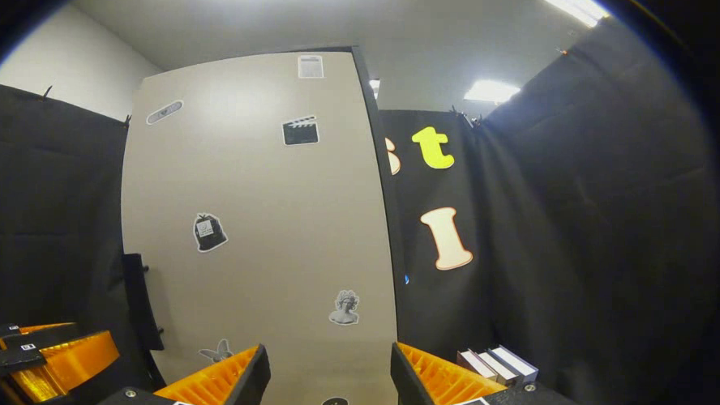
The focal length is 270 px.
Prompt: Which of the spot at (516,187) and the spot at (454,391) is at the greater distance from the camera?
Response: the spot at (516,187)

Prompt: Next, the distance between the spot at (216,263) and the spot at (525,221).
Response: about 109.0 centimetres

Prompt: For this image, is the camera closer to the spot at (525,221) or not, when compared with the spot at (440,150)? Write 1 for yes and 0 for no.
Response: 1

Prompt: Tell me the distance between the spot at (473,334) and the spot at (516,187).
Response: about 72.9 centimetres

Prompt: I want to know how far the spot at (216,263) is from the camera.
Response: about 27.2 centimetres

Prompt: From the camera, how far is the spot at (473,334)?
Response: about 84.5 centimetres

Prompt: Can you tell how far the spot at (489,93) is from the camera?
Response: about 276.3 centimetres

